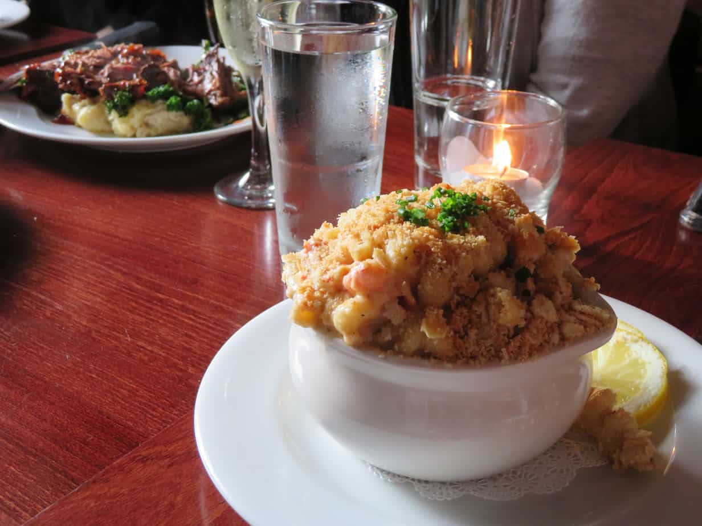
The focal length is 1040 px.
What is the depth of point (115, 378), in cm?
44.4
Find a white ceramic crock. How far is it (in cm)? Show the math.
Pixel: (441, 405)
Edges: (300, 396), (581, 407)
Size in the image = √((581 - 300)² + (407 - 396)²) = 281 px
True size ≈ 9.5 cm
Depth = focal length × true size / size in the image = 1040 × 9.5 / 281 = 35.2 cm
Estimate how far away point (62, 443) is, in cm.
40.5
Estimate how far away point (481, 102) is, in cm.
59.5
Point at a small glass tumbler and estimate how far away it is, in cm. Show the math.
Pixel: (505, 144)
Edges: (444, 121), (562, 163)
Size in the image = √((562 - 444)² + (163 - 121)²) = 125 px
True size ≈ 6.9 cm
Depth = focal length × true size / size in the image = 1040 × 6.9 / 125 = 57.4 cm
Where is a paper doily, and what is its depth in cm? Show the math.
Pixel: (518, 477)
Edges: (372, 473), (602, 459)
Size in the image = √((602 - 372)² + (473 - 459)²) = 230 px
True size ≈ 8.1 cm
Depth = focal length × true size / size in the image = 1040 × 8.1 / 230 = 36.6 cm
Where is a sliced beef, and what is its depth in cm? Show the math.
Pixel: (130, 75)
Edges: (25, 75), (232, 78)
Size in the image = √((232 - 25)² + (78 - 75)²) = 207 px
True size ≈ 14.7 cm
Depth = focal length × true size / size in the image = 1040 × 14.7 / 207 = 73.9 cm
